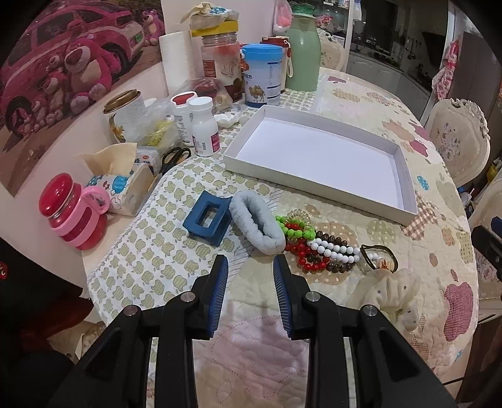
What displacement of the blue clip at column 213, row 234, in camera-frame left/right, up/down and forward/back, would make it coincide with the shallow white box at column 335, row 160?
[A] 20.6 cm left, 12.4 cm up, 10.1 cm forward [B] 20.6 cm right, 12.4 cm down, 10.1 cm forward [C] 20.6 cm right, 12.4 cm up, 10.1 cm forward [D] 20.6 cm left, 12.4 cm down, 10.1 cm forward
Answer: C
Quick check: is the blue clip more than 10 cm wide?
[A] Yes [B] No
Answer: B
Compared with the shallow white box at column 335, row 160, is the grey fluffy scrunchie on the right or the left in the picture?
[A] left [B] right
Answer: A
